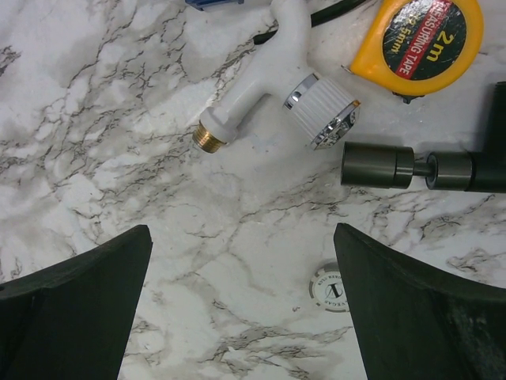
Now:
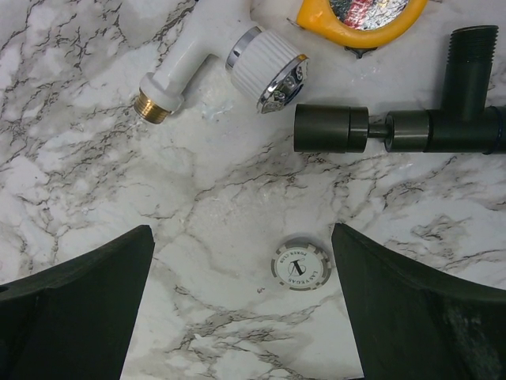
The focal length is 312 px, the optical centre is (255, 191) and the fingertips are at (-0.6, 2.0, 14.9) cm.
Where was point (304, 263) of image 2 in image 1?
[341, 287]
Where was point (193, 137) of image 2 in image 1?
[242, 165]
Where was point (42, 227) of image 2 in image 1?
[92, 239]
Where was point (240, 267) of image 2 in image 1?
[278, 286]
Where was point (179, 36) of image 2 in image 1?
[237, 75]
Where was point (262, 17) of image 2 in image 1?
[315, 61]
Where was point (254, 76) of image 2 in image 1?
[312, 119]
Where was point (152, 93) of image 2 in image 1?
[211, 126]
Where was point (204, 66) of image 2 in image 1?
[258, 102]
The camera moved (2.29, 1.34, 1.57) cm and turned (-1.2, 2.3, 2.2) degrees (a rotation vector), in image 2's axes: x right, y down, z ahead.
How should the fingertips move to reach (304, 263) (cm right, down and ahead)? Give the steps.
Same point in image 1: (341, 287)
Lens distortion: small
With the camera's turn undone = (341, 287) rotated by (1.2, -2.3, -2.2) degrees = (331, 276)
Disparity in x = 331 - 304 = 27 px
Pixels from centre = 331 - 255 = 76 px
Depth = (focal length * move right - pixels from centre * move ahead) / disparity = (312 * 2.29 - 76 * 1.57) / 27 = (714.48 - 119.32) / 27 = 595.16 / 27 = 22.0 cm
Right of the camera = (x - centre x) * depth / focal length = (304 - 255) * 22.0 / 312 = 3.5 cm
Down from the camera = (y - centre y) * depth / focal length = (263 - 191) * 22.0 / 312 = 5.1 cm
Offset = (right, down, depth) - fingertips = (3.5, 5.1, 22.0) - (-0.6, 2.0, 14.9) = (4.1, 3.1, 7.1) cm
Between the fingers? no
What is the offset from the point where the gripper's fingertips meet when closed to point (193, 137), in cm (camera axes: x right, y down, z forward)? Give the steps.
Same point in image 1: (242, 165)
Lens distortion: small
With the camera's turn undone = (242, 165) rotated by (1.2, -2.3, -2.2) degrees = (228, 159)
Disparity in x = 228 - 193 = 35 px
Pixels from centre = 228 - 255 = -27 px
Depth = (focal length * move right - pixels from centre * move ahead) / disparity = (312 * 2.29 - (-27) * 1.57) / 35 = (714.48 - (-42.39)) / 35 = 756.87 / 35 = 21.6 cm
Right of the camera = (x - centre x) * depth / focal length = (193 - 255) * 21.6 / 312 = -4.3 cm
Down from the camera = (y - centre y) * depth / focal length = (137 - 191) * 21.6 / 312 = -3.7 cm
Offset = (right, down, depth) - fingertips = (-4.3, -3.7, 21.6) - (-0.6, 2.0, 14.9) = (-3.7, -5.7, 6.7) cm
Between the fingers? no
